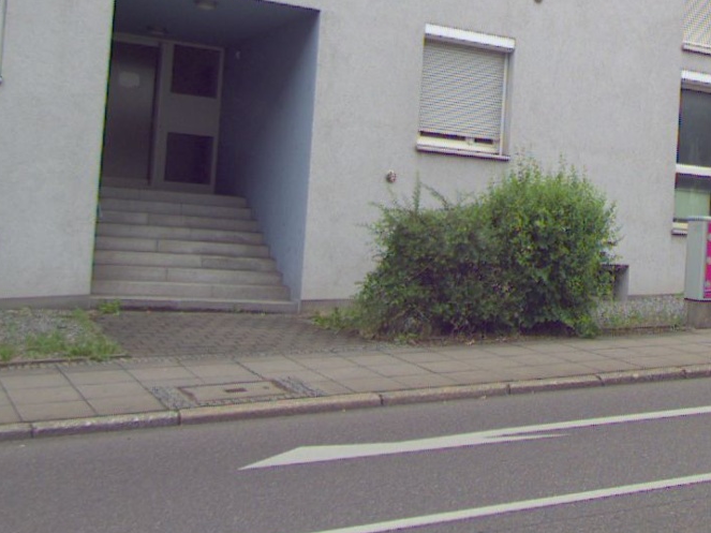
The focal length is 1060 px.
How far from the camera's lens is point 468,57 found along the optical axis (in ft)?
46.9

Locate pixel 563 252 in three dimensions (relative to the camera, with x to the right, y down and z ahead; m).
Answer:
(2.33, -0.14, 11.62)

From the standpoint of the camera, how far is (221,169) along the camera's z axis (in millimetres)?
16363

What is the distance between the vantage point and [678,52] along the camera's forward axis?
15.6 metres

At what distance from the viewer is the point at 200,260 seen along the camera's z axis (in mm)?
13773

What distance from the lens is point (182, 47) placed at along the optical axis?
18.6m

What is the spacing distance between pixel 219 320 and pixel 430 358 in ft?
9.88

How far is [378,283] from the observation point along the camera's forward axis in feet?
37.7

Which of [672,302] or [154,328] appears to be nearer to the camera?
[154,328]

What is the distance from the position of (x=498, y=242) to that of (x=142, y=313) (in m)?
3.96

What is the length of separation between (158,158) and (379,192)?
14.8ft

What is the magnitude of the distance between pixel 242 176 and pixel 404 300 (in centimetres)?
469

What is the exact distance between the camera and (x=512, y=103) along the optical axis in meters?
14.5

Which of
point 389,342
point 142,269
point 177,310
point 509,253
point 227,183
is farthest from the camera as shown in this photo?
point 227,183

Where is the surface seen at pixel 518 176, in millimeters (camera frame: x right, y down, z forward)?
(1845, -967, 11722)

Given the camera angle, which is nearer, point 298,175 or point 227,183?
point 298,175

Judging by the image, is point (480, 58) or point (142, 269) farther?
point (480, 58)

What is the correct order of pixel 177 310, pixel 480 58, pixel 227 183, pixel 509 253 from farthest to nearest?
pixel 227 183, pixel 480 58, pixel 177 310, pixel 509 253

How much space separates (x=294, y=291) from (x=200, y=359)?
3.85m

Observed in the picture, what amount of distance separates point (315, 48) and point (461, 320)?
3.97 meters

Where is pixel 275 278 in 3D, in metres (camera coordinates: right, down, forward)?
(-1.00, 0.13, 13.78)

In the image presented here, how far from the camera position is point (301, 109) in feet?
43.7

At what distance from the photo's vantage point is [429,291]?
11577 millimetres
